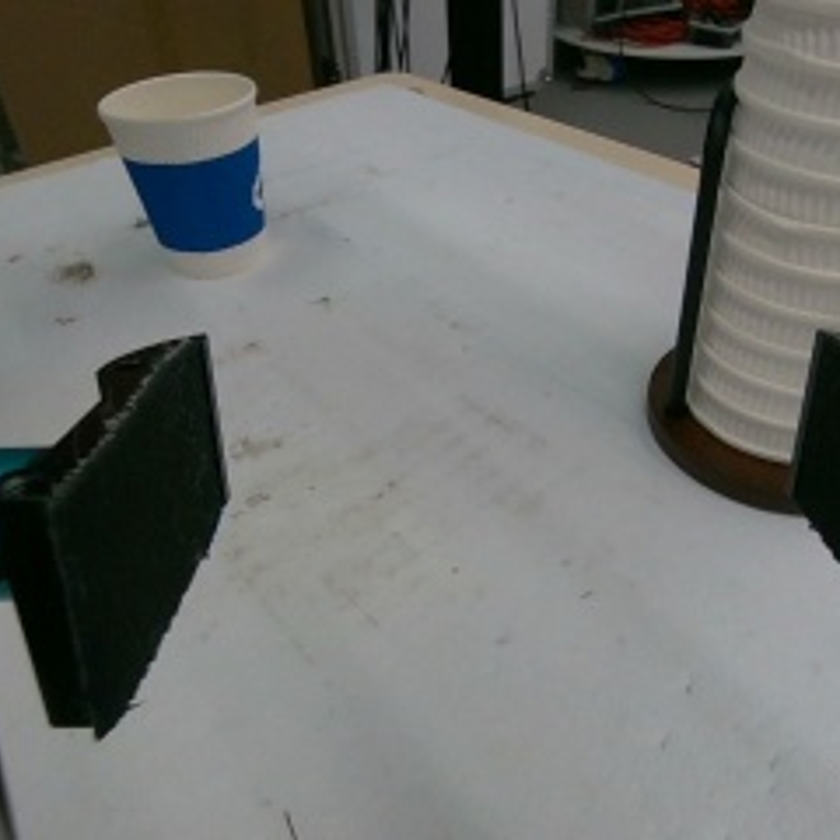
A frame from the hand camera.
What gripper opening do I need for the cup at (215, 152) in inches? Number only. 2.5
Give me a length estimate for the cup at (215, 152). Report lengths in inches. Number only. 4.4
